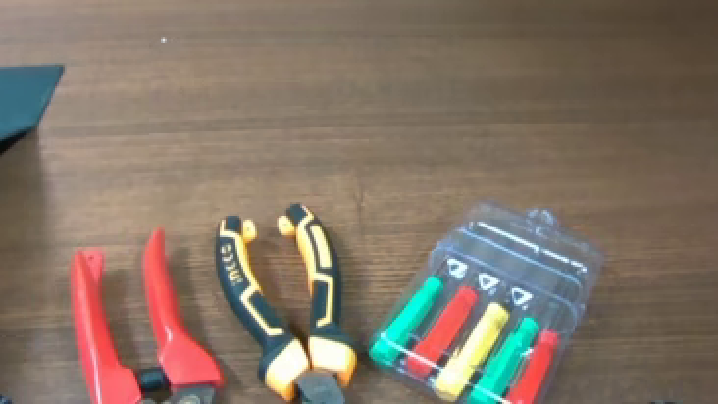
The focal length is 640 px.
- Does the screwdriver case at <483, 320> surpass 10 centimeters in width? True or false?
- false
